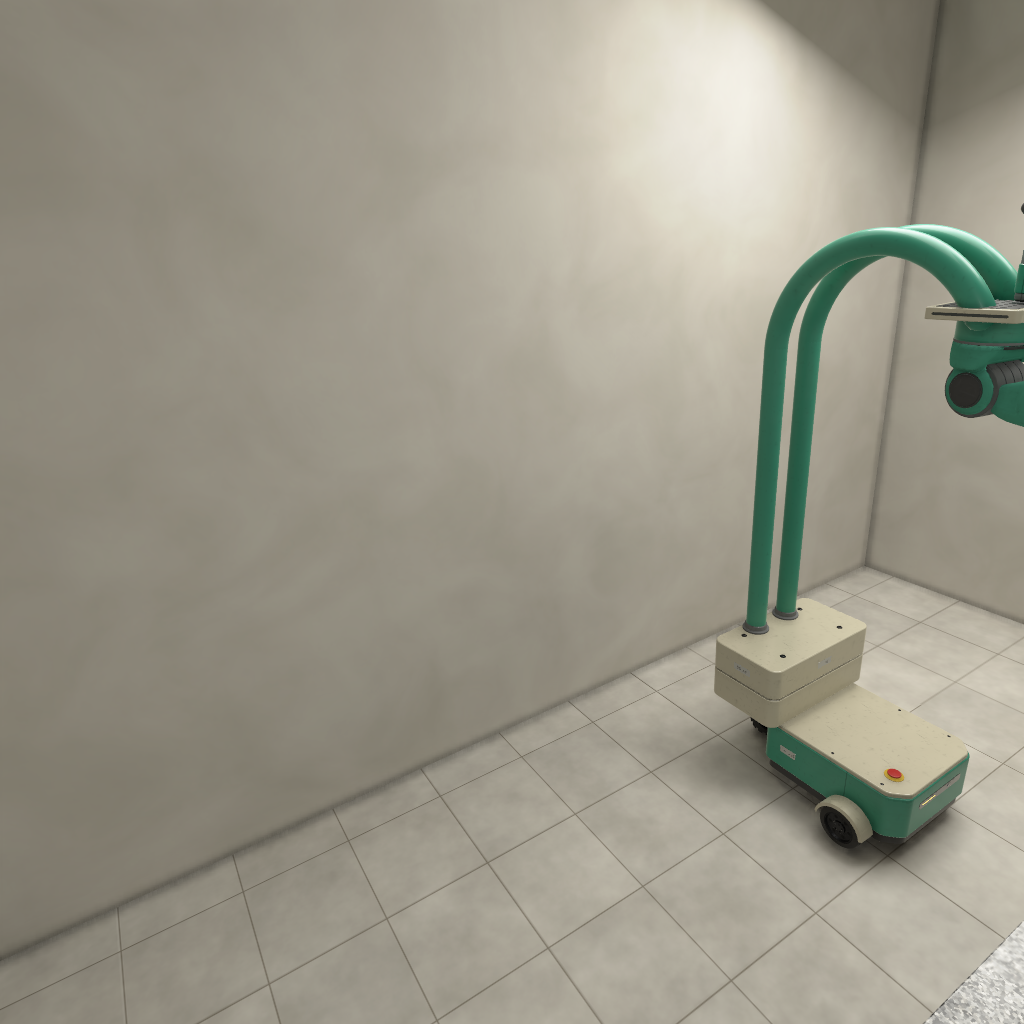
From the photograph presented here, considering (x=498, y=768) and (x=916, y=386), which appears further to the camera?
(x=916, y=386)

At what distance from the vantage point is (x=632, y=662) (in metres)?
2.684

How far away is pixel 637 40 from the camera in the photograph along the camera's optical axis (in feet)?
6.372

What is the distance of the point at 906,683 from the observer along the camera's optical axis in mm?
2520

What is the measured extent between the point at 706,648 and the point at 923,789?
1.081 meters

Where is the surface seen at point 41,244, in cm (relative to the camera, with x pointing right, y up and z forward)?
(-94.6, 53.8, 137.9)

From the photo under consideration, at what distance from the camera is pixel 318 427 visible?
177.7cm

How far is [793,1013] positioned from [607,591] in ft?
4.312

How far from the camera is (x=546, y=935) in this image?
1.701 meters

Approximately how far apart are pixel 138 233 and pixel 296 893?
1689mm

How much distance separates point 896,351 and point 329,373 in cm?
250.5

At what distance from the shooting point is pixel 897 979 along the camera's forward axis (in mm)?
1547

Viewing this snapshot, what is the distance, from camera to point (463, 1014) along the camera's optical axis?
5.051 ft

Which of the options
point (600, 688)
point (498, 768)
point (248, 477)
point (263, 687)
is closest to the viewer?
point (248, 477)

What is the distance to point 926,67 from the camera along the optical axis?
102.59 inches

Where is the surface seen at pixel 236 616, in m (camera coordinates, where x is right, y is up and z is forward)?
(-0.724, -0.275, 1.804)

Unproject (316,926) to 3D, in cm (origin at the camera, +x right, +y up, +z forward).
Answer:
(-50.3, -106.7, 176.6)

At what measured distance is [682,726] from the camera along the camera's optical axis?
238.3 cm

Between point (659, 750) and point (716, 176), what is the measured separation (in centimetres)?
189.0

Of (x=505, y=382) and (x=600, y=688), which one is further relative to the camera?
(x=600, y=688)

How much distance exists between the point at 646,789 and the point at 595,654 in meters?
0.556

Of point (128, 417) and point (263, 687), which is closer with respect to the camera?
point (128, 417)

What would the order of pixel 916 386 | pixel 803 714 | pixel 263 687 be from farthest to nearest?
pixel 916 386 → pixel 803 714 → pixel 263 687
